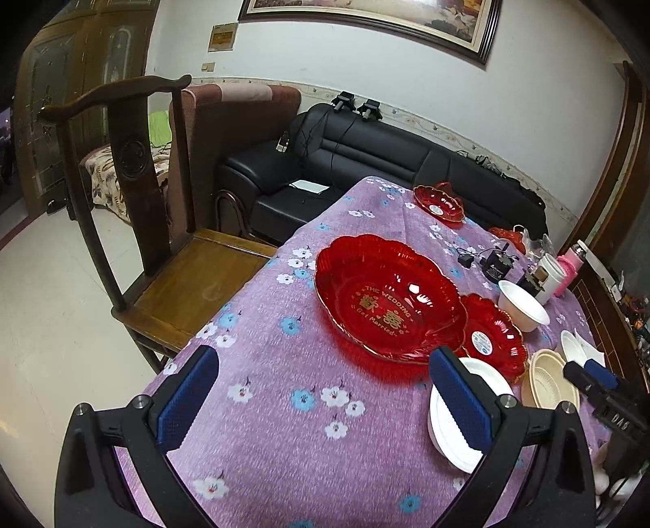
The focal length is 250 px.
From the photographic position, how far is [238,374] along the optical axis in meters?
0.204

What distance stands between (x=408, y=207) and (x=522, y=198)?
129.4 centimetres

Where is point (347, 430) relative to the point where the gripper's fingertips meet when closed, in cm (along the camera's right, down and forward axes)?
(2.1, 10.9, 6.4)

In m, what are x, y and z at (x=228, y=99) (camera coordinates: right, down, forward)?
(-0.459, -0.837, 0.923)

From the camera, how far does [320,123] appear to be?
4.508 ft

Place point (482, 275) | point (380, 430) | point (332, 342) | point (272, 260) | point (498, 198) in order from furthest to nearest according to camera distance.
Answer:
1. point (498, 198)
2. point (482, 275)
3. point (272, 260)
4. point (332, 342)
5. point (380, 430)

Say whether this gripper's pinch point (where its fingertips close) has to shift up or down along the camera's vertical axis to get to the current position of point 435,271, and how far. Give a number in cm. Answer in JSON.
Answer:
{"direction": "up", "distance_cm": 3.8}

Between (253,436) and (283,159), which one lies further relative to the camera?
(283,159)

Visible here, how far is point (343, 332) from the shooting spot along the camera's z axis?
24.9cm

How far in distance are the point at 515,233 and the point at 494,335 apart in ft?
3.246

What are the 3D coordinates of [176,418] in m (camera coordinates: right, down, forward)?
(-0.050, 0.049, 0.063)

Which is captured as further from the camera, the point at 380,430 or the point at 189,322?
the point at 189,322

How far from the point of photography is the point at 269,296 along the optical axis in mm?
281

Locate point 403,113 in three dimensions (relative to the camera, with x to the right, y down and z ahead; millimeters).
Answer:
(535, -1079, 1374)

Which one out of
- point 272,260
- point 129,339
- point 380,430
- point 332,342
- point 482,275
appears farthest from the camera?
point 129,339

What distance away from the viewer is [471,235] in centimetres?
58.7

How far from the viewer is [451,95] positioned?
1.180 metres

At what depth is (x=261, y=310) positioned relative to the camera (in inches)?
10.42

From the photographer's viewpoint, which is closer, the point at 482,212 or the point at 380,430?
the point at 380,430

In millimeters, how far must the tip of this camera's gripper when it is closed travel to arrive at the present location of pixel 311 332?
135

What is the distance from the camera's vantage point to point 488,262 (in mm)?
459

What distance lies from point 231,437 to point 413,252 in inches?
12.91

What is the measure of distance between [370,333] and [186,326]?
1.448 ft

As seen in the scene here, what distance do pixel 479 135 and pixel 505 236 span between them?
2.650 feet

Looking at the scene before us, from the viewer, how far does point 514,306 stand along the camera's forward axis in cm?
32.5

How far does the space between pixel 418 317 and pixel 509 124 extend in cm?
175.0

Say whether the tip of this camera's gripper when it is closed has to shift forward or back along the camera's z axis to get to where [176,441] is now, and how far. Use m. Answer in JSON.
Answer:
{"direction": "back", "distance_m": 0.071}
